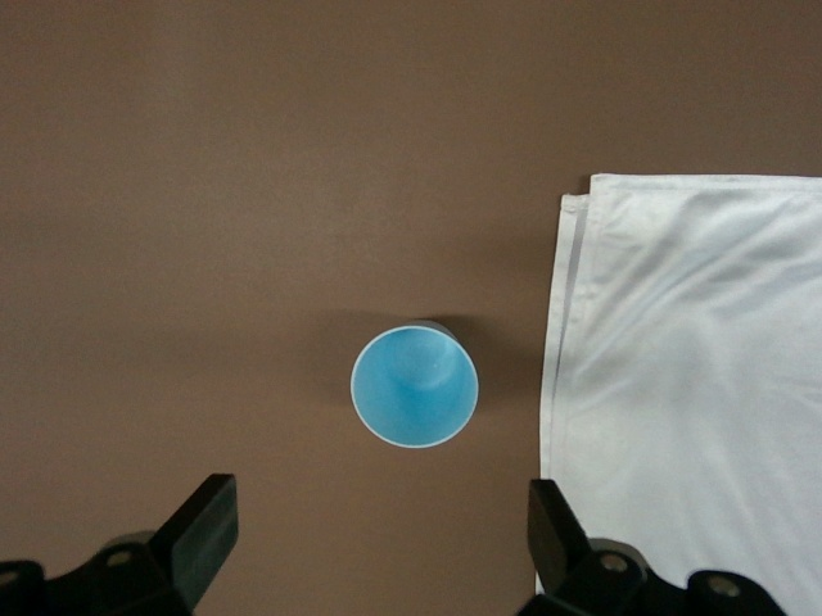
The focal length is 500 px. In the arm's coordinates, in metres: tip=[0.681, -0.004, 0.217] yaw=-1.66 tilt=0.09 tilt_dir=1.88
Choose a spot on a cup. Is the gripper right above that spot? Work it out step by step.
Cup: pixel (414, 385)
Going straight down, the gripper lands at: (424, 360)
Offset right in the picture: about -0.008 m
Offset up in the picture: about -0.021 m
Picture right, in the arm's axes = (cos(yaw), sin(yaw)) = (cos(-1.66), sin(-1.66)) = (-0.089, -0.996)
Picture up, in the arm's axes = (-sin(yaw), cos(yaw)) = (0.996, -0.089)
Move = offset right * picture right + offset up * picture up = -0.008 * (-0.089, -0.996) + (-0.021) * (0.996, -0.089) = (-0.020, 0.010) m
Goal = tip + move = (0.681, -0.004) + (-0.020, 0.010) = (0.661, 0.006) m
Length of the move = sqrt((-0.020)^2 + 0.010^2) = 0.022 m
Lined up (within 0.02 m)? 0.022 >= 0.02, so no
